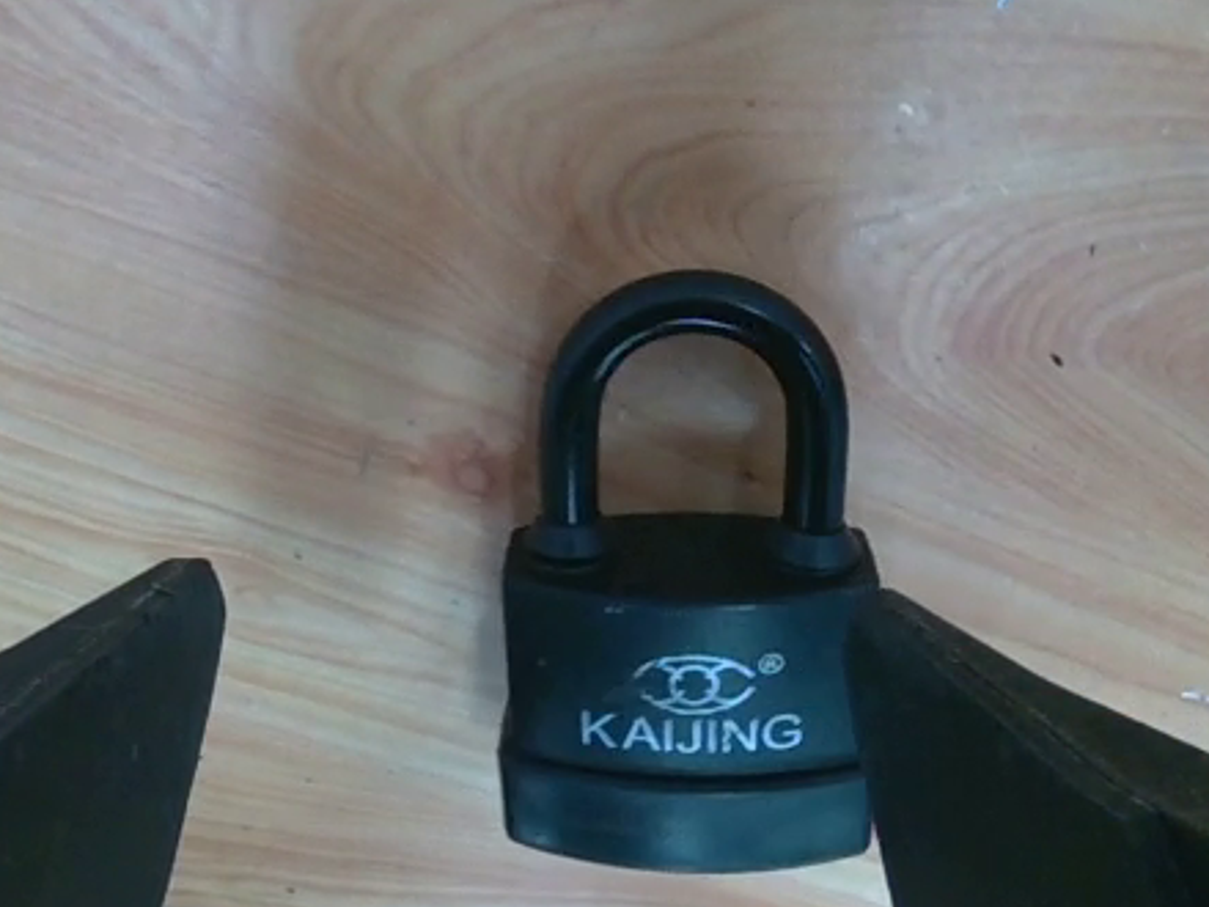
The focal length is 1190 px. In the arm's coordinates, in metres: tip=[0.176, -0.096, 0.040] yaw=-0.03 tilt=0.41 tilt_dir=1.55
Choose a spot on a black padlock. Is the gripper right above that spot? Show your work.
Black padlock: pixel (680, 765)
Going straight down, the gripper lands at: (532, 525)
Error right in the picture: about 0.022 m
Error up in the picture: about -0.028 m
Picture right, in the arm's axes = (cos(yaw), sin(yaw)) = (cos(-0.03), sin(-0.03)) = (1.000, -0.030)
Picture up, in the arm's axes = (-sin(yaw), cos(yaw)) = (0.030, 1.000)
Move = error right * picture right + error up * picture up = 0.022 * (1.000, -0.030) + (-0.028) * (0.030, 1.000) = (0.021, -0.029) m
New position = tip + move = (0.176, -0.096) + (0.021, -0.029) = (0.197, -0.125) m
Distance to move = sqrt(0.021^2 + (-0.029)^2) = 0.036 m
Lined up (within 0.02 m)? 0.036 >= 0.02, so no
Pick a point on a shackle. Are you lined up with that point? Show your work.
Shackle: pixel (721, 303)
Going straight down, the gripper lands at: (532, 525)
Error right in the picture: about 0.025 m
Error up in the picture: about 0.033 m
Picture right, in the arm's axes = (cos(yaw), sin(yaw)) = (cos(-0.03), sin(-0.03)) = (1.000, -0.030)
Picture up, in the arm's axes = (-sin(yaw), cos(yaw)) = (0.030, 1.000)
Move = error right * picture right + error up * picture up = 0.025 * (1.000, -0.030) + 0.033 * (0.030, 1.000) = (0.026, 0.032) m
New position = tip + move = (0.176, -0.096) + (0.026, 0.032) = (0.202, -0.064) m
Distance to move = sqrt(0.026^2 + 0.032^2) = 0.041 m
Lined up (within 0.02 m)? 0.041 >= 0.02, so no
